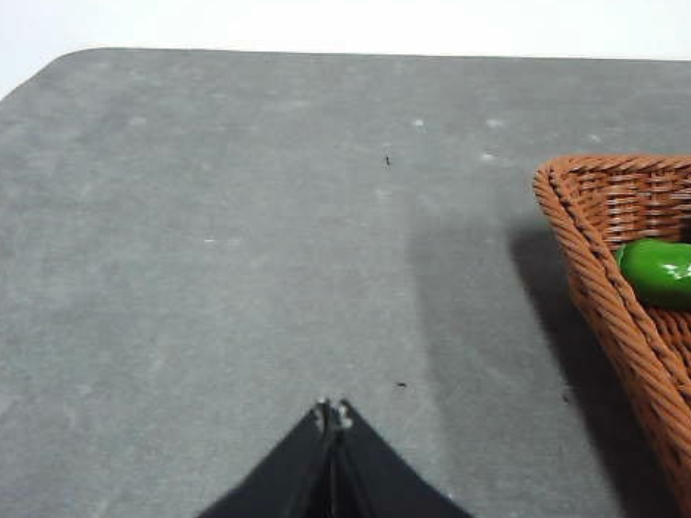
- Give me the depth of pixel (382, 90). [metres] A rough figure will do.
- 0.64 metres.
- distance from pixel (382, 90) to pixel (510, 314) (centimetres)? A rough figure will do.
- 35 centimetres.
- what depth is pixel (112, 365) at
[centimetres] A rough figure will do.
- 30 centimetres.
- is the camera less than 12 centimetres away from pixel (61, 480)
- No.
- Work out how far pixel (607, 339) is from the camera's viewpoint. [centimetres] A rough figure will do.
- 26 centimetres.
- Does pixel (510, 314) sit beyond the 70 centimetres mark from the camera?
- No.
